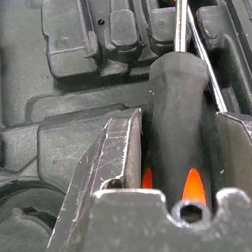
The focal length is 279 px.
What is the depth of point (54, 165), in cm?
10.2
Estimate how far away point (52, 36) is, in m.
0.123
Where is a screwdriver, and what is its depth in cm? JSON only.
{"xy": [176, 102], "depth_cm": 9.1}
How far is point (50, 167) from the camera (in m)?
0.101
